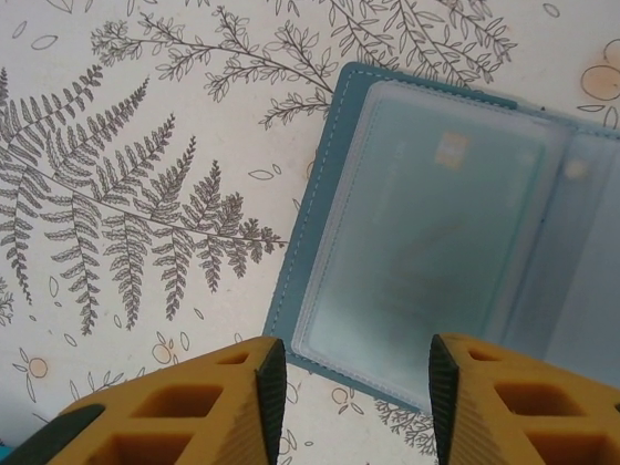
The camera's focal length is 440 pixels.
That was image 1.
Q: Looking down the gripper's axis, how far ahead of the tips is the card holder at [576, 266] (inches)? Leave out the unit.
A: 1.6
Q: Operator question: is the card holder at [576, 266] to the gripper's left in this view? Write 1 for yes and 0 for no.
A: 0
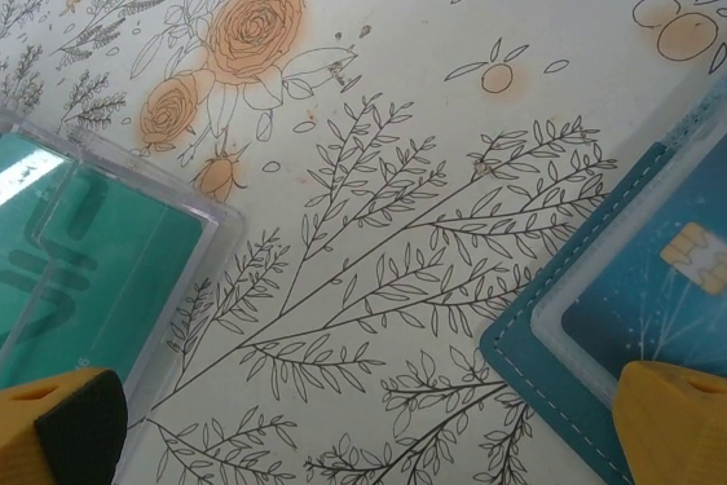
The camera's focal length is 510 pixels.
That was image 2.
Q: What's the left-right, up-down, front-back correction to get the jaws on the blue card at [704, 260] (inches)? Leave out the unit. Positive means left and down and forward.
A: (-2.6, -0.7, +0.6)
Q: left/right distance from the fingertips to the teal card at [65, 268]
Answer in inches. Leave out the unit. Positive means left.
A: +3.1
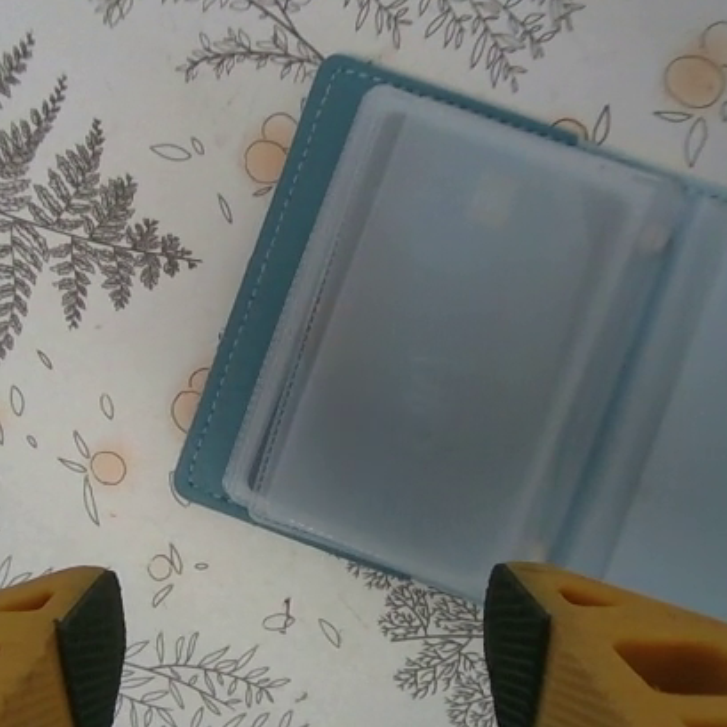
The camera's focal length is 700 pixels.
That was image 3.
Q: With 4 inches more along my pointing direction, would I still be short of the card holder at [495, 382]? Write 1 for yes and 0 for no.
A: 0
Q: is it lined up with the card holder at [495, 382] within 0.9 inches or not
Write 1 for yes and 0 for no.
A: 0
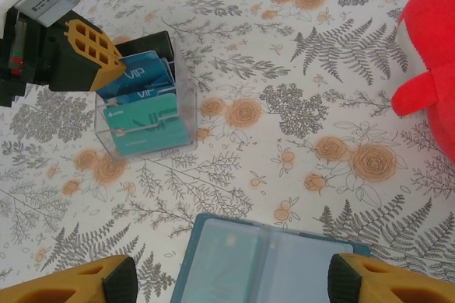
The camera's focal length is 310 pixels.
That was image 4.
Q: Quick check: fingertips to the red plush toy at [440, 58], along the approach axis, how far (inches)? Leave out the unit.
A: 7.4
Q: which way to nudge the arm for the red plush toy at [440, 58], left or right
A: right
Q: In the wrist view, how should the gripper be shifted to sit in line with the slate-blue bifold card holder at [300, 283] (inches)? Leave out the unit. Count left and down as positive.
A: (-2.2, +5.1)
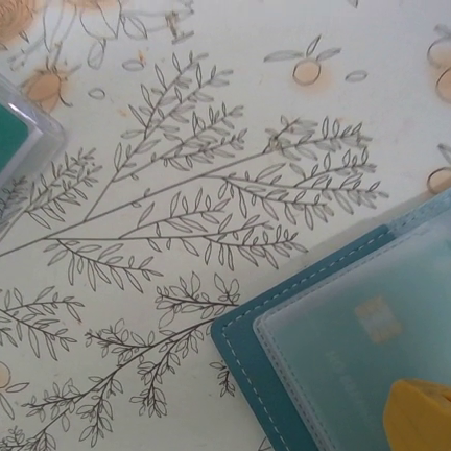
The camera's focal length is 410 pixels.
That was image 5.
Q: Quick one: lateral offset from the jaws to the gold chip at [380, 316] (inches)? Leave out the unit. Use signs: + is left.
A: -2.1
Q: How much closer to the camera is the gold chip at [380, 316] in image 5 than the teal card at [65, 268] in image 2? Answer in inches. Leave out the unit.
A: 0.9
